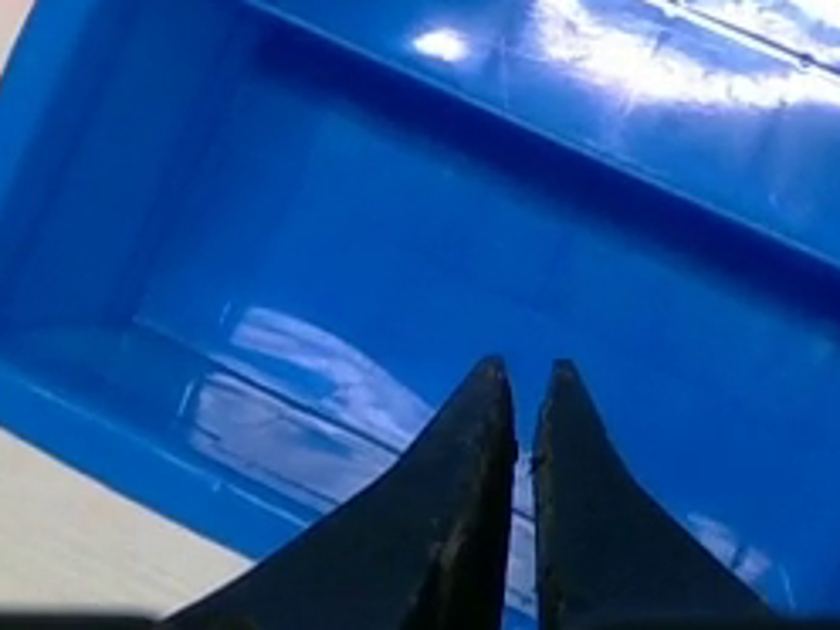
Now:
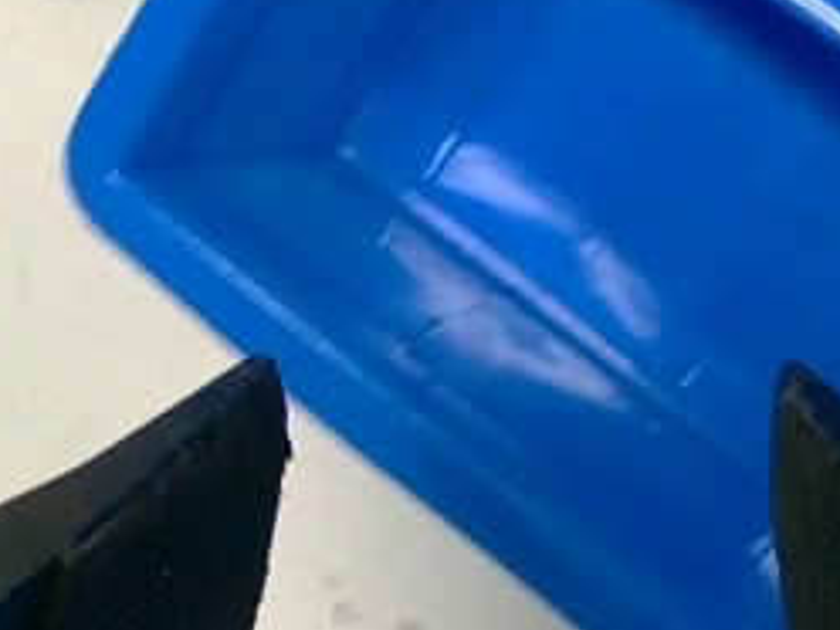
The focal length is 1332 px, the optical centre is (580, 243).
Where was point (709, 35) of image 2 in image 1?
[435, 167]
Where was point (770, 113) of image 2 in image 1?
[499, 220]
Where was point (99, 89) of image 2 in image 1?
out of view
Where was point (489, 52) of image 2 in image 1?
[253, 220]
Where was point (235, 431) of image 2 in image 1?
on the gripper
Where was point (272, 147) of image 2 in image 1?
[75, 327]
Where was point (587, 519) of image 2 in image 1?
hidden
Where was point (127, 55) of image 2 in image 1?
out of view
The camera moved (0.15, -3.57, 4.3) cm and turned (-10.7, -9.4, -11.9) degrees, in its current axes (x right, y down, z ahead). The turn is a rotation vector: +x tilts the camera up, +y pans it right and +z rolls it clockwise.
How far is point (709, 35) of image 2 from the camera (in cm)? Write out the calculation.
Same point in image 1: (435, 167)
Lens distortion: small
Corrected for the turn = (435, 167) rotated by (10.7, 9.4, 11.9) degrees = (698, -93)
Parallax in y = -93 − 35 = -128 px
Pixels from centre = -93 − 243 = -336 px
Depth = (focal length × move down − pixels from centre × move ahead) / parallax = (1332 × (-3.57) − (-336) × 4.3) / (-128) = (-4755.24 − (-1444.8)) / (-128) = -3310.44 / (-128) = 25.9 cm
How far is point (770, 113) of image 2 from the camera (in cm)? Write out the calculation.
Same point in image 1: (499, 220)
Lens distortion: small
Corrected for the turn = (499, 220) rotated by (10.7, 9.4, 11.9) degrees = (751, -26)
Parallax in y = -26 − 113 = -139 px
Pixels from centre = -26 − 243 = -269 px
Depth = (focal length × move down − pixels from centre × move ahead) / parallax = (1332 × (-3.57) − (-269) × 4.3) / (-139) = (-4755.24 − (-1156.7)) / (-139) = -3598.54 / (-139) = 25.9 cm
